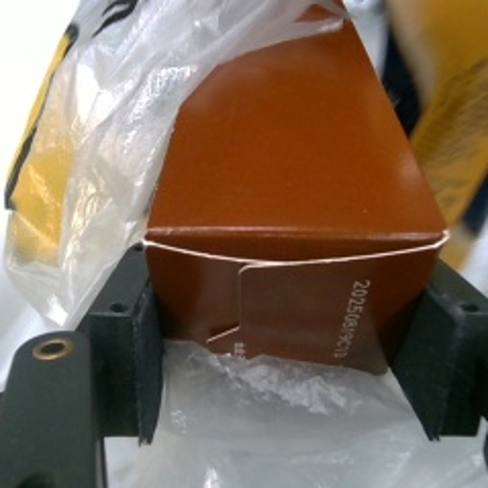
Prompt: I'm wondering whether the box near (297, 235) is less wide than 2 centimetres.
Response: No.

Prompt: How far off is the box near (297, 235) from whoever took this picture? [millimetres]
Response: Somewhere near 72 millimetres.

